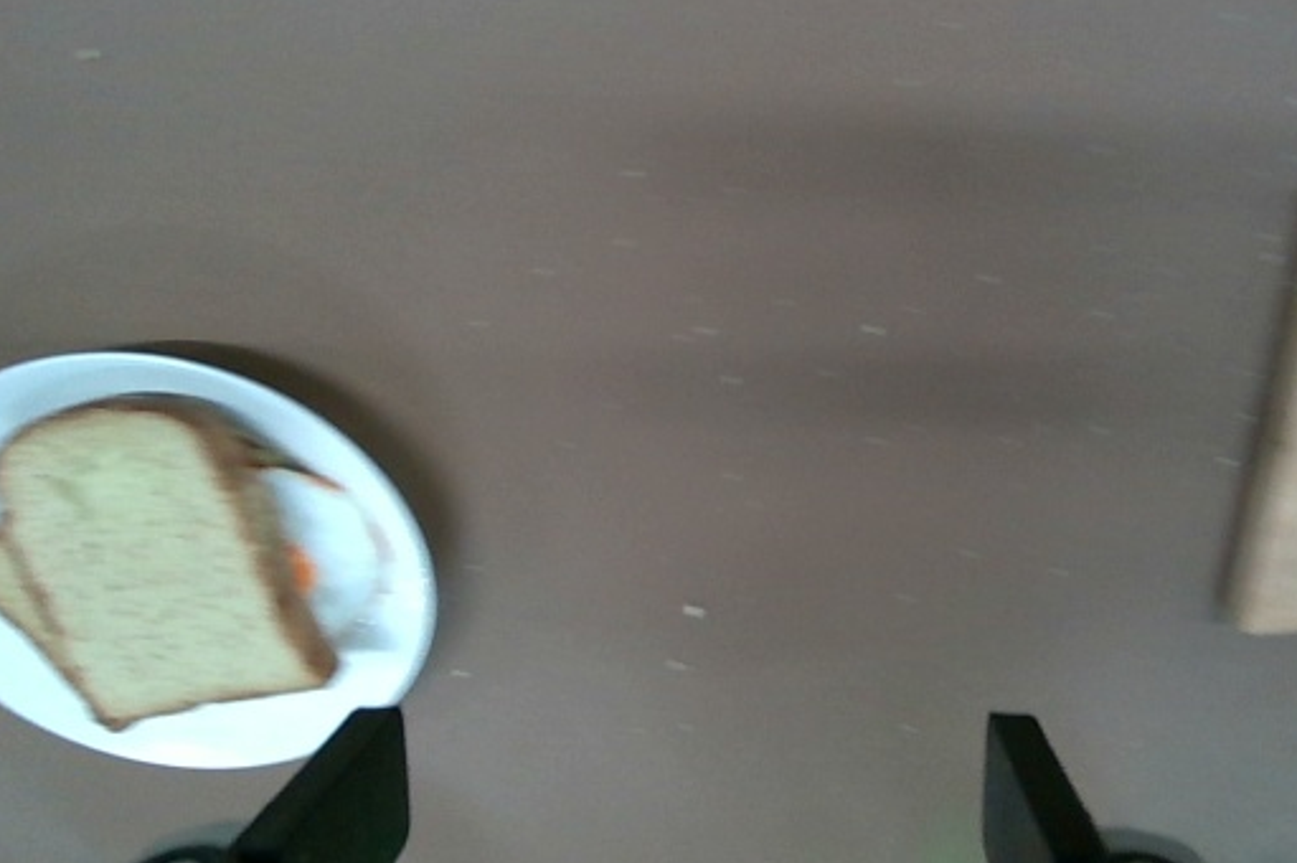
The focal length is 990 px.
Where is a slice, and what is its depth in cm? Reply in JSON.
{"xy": [140, 526], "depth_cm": 40.1}
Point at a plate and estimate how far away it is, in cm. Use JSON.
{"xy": [265, 729], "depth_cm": 48.4}
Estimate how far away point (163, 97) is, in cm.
38.1
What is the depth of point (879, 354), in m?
0.447
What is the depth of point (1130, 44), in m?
0.396
